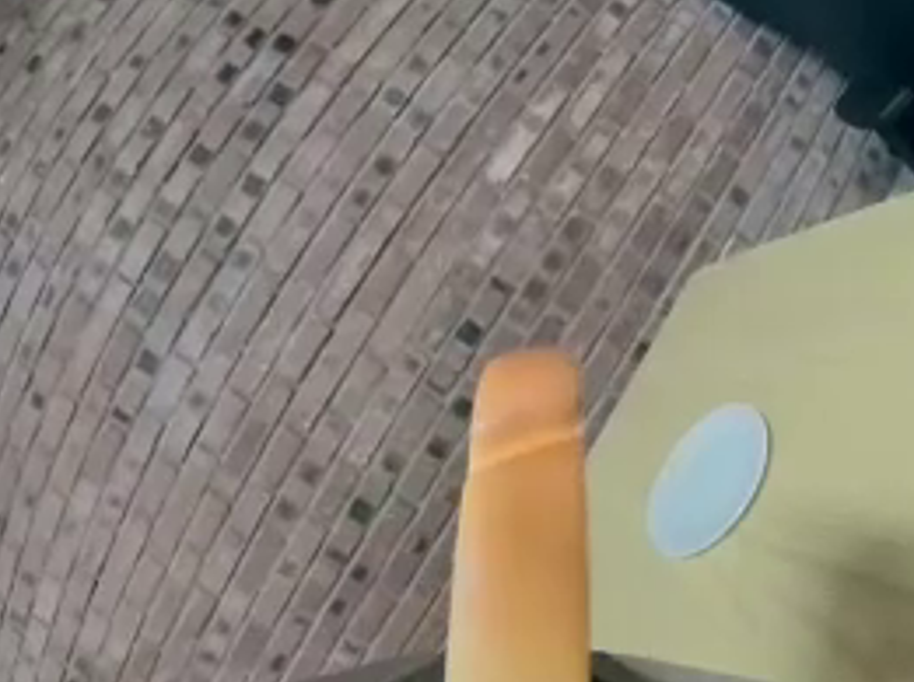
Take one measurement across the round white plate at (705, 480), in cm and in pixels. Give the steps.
True span ≈ 16.1 cm
Opposite edges: (669, 559), (746, 405)
Span in pixels = √((746 − 669)² + (559 − 405)²) = 172 px
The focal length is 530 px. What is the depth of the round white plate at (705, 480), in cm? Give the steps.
Depth = focal length × true span ÷ span in pixels = 530 × 16.1 ÷ 172 = 49.6 cm
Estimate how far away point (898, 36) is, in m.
0.811
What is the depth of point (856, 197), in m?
1.062
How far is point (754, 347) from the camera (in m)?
0.535
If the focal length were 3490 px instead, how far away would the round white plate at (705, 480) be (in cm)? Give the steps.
Depth = focal length × true span ÷ span in pixels = 3490 × 16.1 ÷ 172 = 326.7 cm
